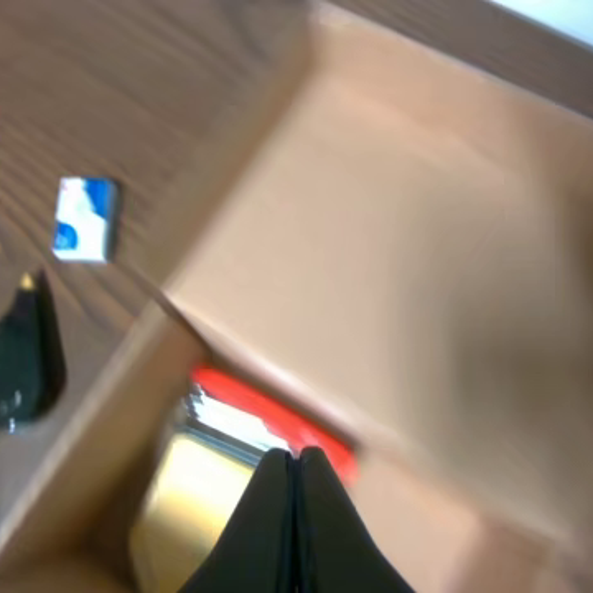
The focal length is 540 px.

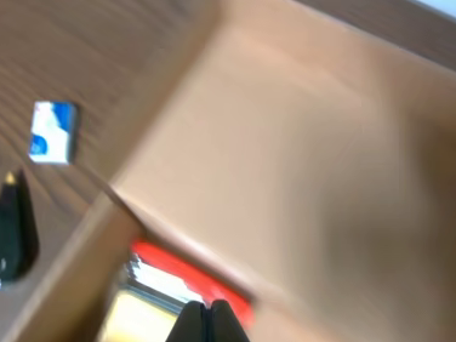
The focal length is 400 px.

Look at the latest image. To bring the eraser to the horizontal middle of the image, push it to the right.
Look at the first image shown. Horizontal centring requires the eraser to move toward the right.
